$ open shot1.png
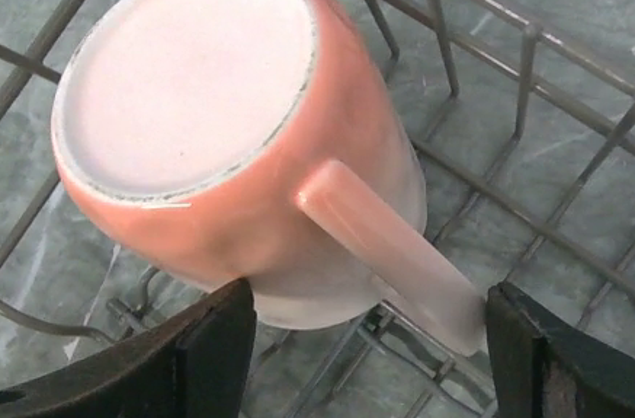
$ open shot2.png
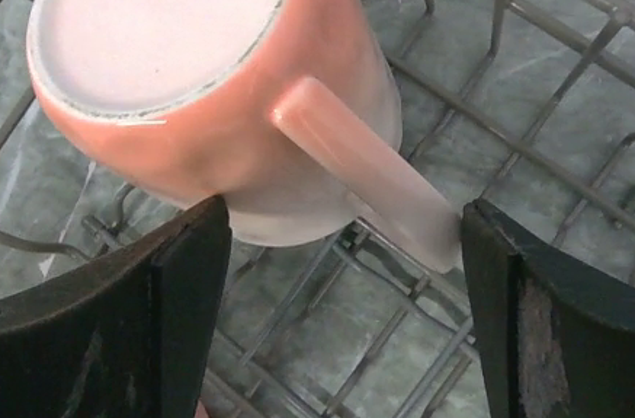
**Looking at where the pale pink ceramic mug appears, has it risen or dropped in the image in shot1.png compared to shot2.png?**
dropped

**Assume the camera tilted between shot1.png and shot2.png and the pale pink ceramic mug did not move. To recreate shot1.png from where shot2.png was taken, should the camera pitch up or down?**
up

